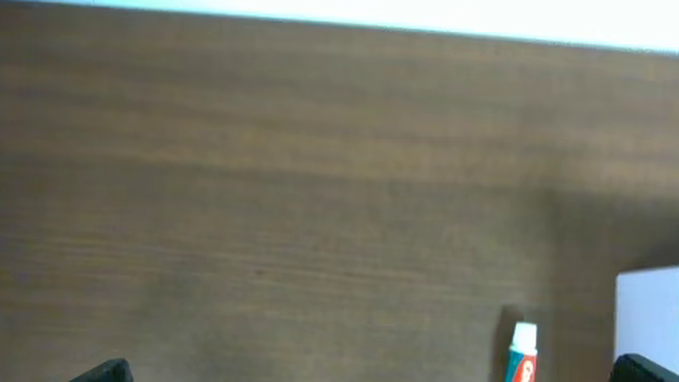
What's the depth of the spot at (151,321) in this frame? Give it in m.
0.419 m.

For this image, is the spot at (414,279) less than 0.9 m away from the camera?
Yes

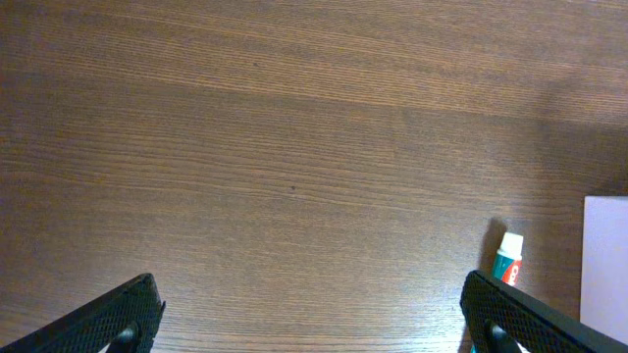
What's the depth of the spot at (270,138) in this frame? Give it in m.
0.318 m.

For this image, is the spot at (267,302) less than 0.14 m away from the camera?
No

